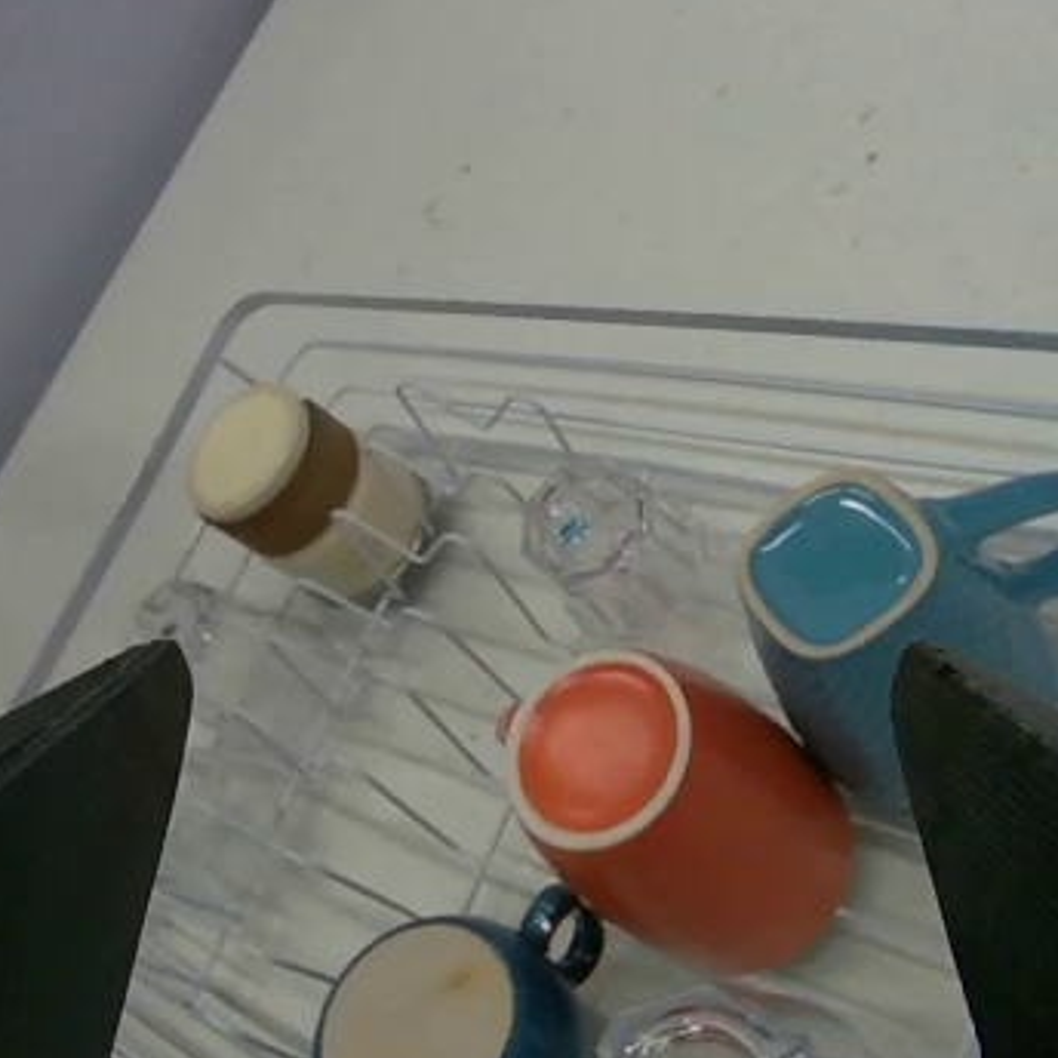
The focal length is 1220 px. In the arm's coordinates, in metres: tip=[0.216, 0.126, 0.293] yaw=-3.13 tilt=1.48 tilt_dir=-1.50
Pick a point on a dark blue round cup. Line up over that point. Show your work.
Dark blue round cup: at (453, 1038)
Spot straight below the gripper: (1054, 1011)
Gap right in the picture ≈ -0.146 m
Gap up in the picture ≈ -0.007 m
Picture right, in the arm's axes = (cos(yaw), sin(yaw)) = (cos(-3.13), sin(-3.13)) = (-1.000, -0.012)
Picture up, in the arm's axes = (-sin(yaw), cos(yaw)) = (0.012, -1.000)
Move = gap right * picture right + gap up * picture up = -0.146 * (-1.000, -0.012) + (-0.007) * (0.012, -1.000) = (0.146, 0.009) m
New position = tip + move = (0.216, 0.126) + (0.146, 0.009) = (0.362, 0.135) m
Length of the move = sqrt(0.146^2 + 0.009^2) = 0.146 m
Already lined up (within 0.02 m)? 0.146 >= 0.02, so no
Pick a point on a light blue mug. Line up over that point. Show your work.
Light blue mug: at (859, 570)
Spot straight below the gripper: (1054, 1011)
Gap right in the picture ≈ -0.002 m
Gap up in the picture ≈ 0.087 m
Picture right, in the arm's axes = (cos(yaw), sin(yaw)) = (cos(-3.13), sin(-3.13)) = (-1.000, -0.012)
Picture up, in the arm's axes = (-sin(yaw), cos(yaw)) = (0.012, -1.000)
Move = gap right * picture right + gap up * picture up = -0.002 * (-1.000, -0.012) + 0.087 * (0.012, -1.000) = (0.003, -0.087) m
New position = tip + move = (0.216, 0.126) + (0.003, -0.087) = (0.219, 0.039) m
Length of the move = sqrt(0.003^2 + (-0.087)^2) = 0.087 m
Already lined up (within 0.02 m)? 0.087 >= 0.02, so no
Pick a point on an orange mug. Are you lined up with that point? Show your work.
Orange mug: at (665, 798)
Spot straight below the gripper: (1054, 1011)
Gap right in the picture ≈ -0.061 m
Gap up in the picture ≈ 0.038 m
Picture right, in the arm's axes = (cos(yaw), sin(yaw)) = (cos(-3.13), sin(-3.13)) = (-1.000, -0.012)
Picture up, in the arm's axes = (-sin(yaw), cos(yaw)) = (0.012, -1.000)
Move = gap right * picture right + gap up * picture up = -0.061 * (-1.000, -0.012) + 0.038 * (0.012, -1.000) = (0.061, -0.037) m
New position = tip + move = (0.216, 0.126) + (0.061, -0.037) = (0.277, 0.089) m
Length of the move = sqrt(0.061^2 + (-0.037)^2) = 0.071 m
Lined up (within 0.02 m)? 0.071 >= 0.02, so no
